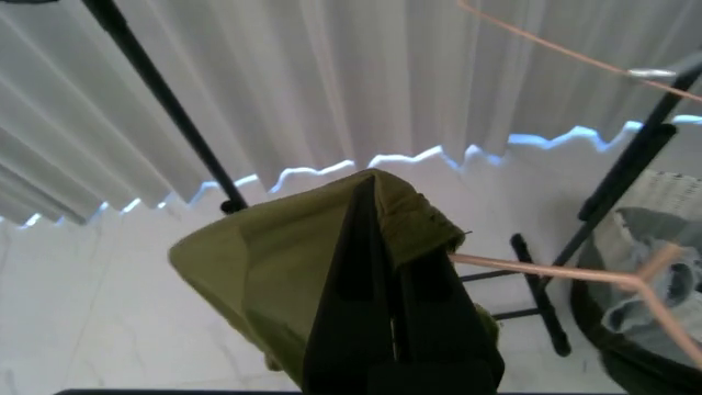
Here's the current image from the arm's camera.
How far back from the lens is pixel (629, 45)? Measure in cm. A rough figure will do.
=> Depth: 111 centimeters.
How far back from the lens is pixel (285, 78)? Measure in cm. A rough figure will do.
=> Depth: 117 centimeters.
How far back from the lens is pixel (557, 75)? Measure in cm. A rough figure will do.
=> Depth: 120 centimeters.
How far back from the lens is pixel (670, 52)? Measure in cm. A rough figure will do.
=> Depth: 114 centimeters.
